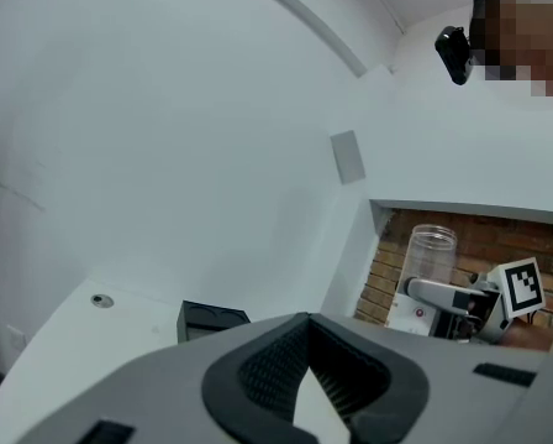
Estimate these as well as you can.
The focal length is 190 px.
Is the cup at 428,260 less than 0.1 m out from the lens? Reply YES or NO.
NO.
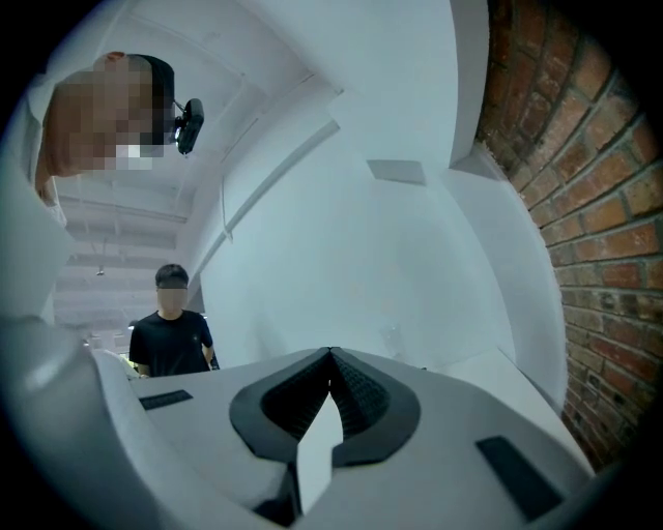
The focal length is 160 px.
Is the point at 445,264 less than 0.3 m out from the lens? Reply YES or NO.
NO.
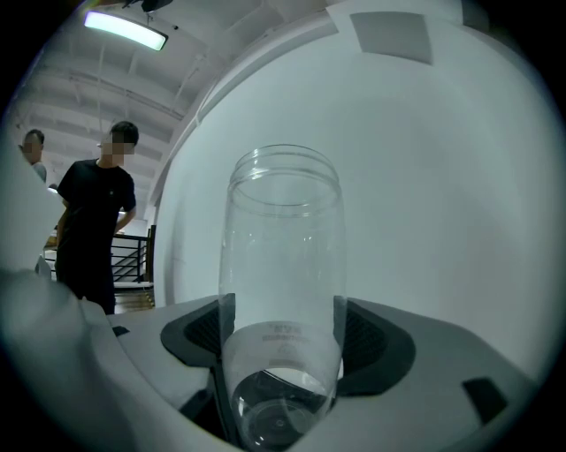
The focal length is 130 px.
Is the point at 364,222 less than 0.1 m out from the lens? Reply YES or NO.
NO.
